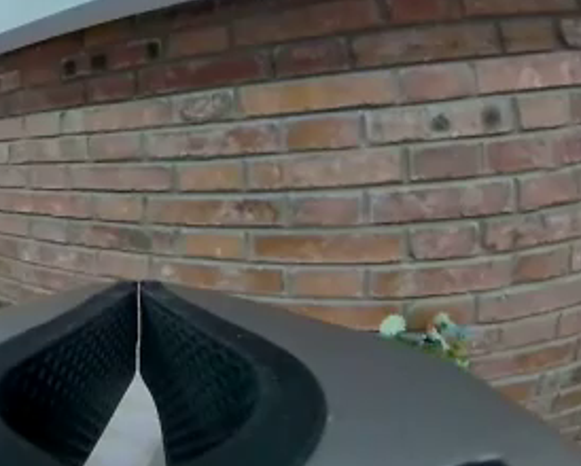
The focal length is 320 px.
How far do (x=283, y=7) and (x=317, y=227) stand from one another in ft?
1.159

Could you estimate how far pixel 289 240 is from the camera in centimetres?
54.9

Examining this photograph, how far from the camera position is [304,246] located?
55.2cm

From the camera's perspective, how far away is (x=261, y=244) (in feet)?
1.814

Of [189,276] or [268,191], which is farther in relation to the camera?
[189,276]

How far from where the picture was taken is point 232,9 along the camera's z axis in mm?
441

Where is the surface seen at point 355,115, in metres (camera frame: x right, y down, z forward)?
(0.105, -0.170, 0.493)

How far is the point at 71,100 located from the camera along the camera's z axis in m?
0.486

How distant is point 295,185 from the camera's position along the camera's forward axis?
20.63 inches

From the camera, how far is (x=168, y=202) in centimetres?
53.9

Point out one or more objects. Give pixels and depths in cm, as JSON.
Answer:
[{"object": "brick wall", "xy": [429, 111], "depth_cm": 49.0}]

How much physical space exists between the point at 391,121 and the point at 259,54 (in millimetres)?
227

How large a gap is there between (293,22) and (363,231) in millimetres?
343

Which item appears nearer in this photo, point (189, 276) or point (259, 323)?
point (259, 323)

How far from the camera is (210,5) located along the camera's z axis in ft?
1.435

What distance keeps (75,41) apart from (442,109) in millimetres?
672

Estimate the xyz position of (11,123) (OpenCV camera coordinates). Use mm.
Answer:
(-611, -215, 502)
